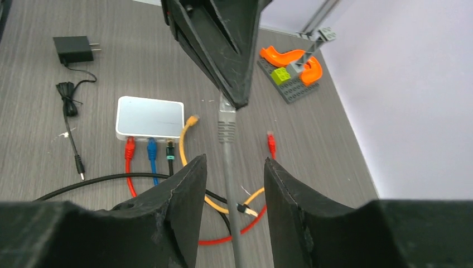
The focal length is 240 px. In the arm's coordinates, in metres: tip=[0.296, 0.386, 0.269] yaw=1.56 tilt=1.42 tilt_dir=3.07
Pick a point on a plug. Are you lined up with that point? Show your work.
Plug: at (74, 49)
Going straight down, the gripper lands at: (165, 226)
Offset right in the image ≈ -0.190 m
Offset up in the image ≈ 0.251 m
Image right, in the arm's axes = (cos(yaw), sin(yaw)) = (cos(1.56), sin(1.56)) = (0.011, 1.000)
Image up, in the arm's axes = (-sin(yaw), cos(yaw)) = (-1.000, 0.011)
Move = offset right × image right + offset up × image up = -0.190 × (0.011, 1.000) + 0.251 × (-1.000, 0.011) = (-0.253, -0.187) m
New position = tip + move = (0.296, 0.386) + (-0.253, -0.187) = (0.043, 0.199) m
Distance to move = √((-0.253)² + (-0.187)²) = 0.315 m
Lined up (within 0.02 m)? 0.315 ≥ 0.02, so no
